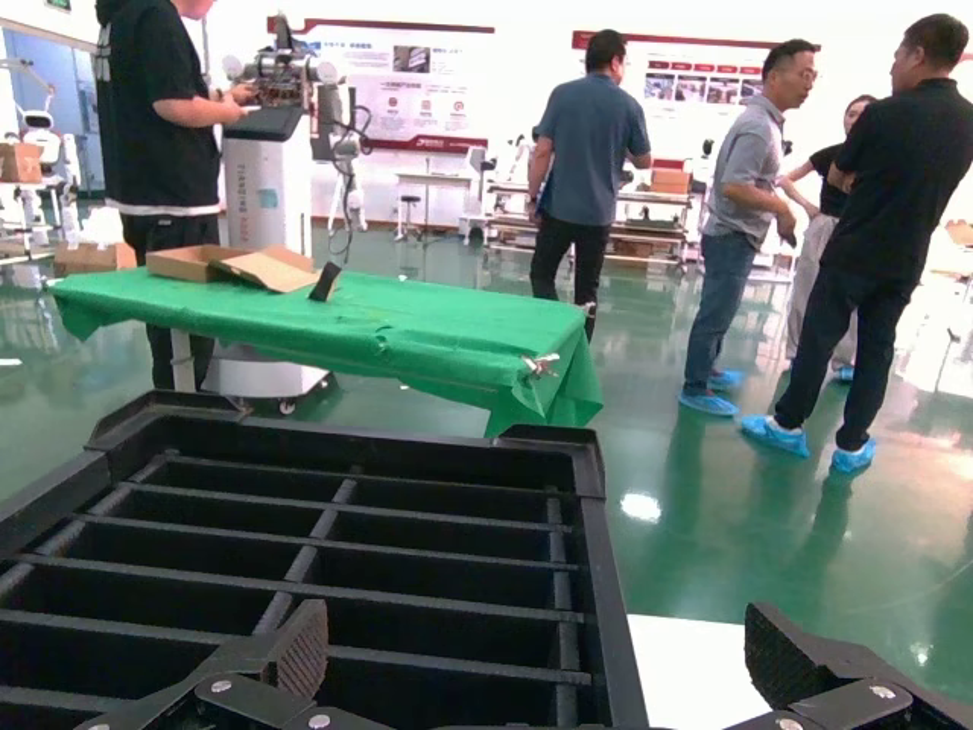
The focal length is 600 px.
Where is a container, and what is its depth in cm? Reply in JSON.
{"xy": [379, 523], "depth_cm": 33.8}
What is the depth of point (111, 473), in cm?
36.0
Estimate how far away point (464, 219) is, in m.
6.880
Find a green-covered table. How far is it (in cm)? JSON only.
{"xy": [350, 329], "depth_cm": 119.4}
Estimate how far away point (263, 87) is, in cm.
241.8
